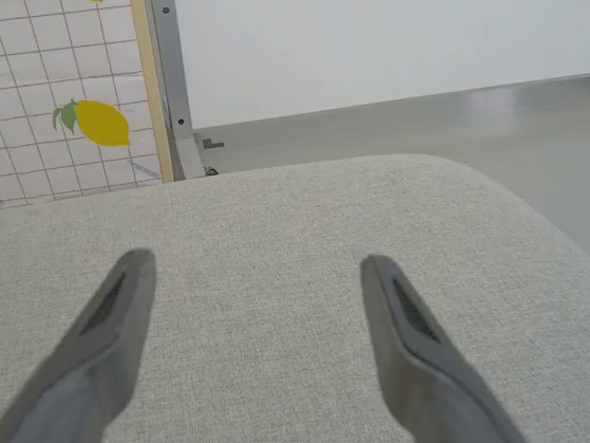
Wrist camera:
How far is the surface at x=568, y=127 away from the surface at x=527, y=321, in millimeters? 1037 millimeters.
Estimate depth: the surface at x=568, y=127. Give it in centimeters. 120.3 centimeters.
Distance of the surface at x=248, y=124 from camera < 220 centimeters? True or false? True.
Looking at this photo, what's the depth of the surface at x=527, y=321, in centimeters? 31.5 centimeters.
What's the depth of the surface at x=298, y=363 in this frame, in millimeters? 263 millimeters.
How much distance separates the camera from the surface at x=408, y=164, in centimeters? 46.1 centimeters.
